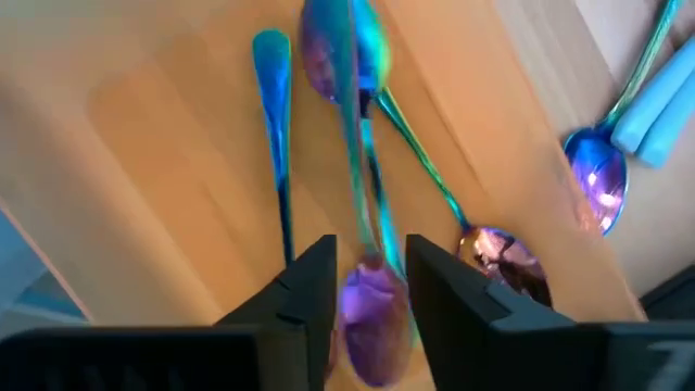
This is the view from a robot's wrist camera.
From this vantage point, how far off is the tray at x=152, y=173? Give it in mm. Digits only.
190
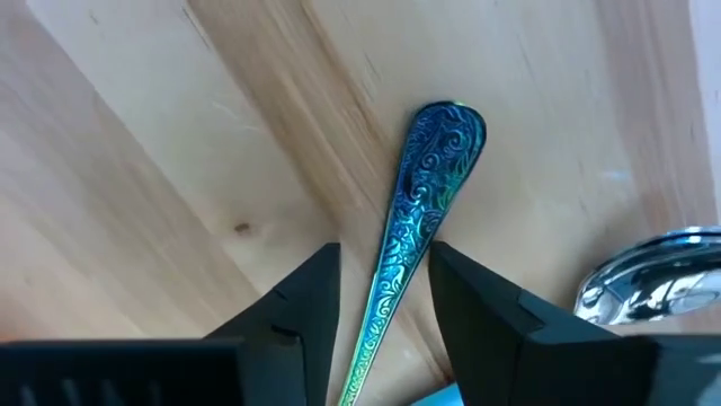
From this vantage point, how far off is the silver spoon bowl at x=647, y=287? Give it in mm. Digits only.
103
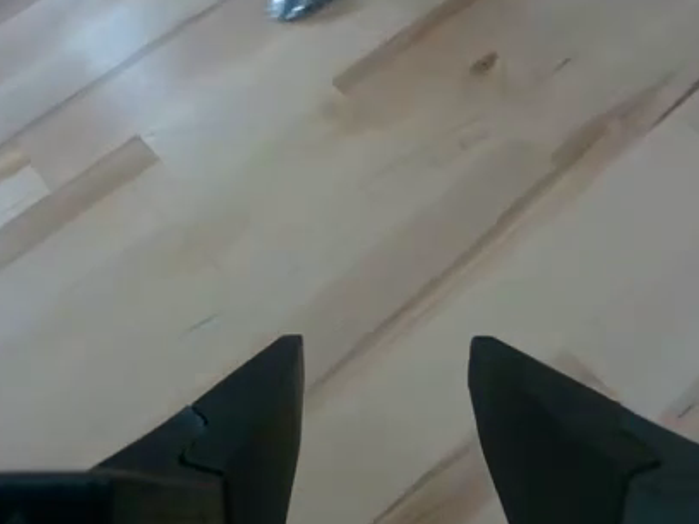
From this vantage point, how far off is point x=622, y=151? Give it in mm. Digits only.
269
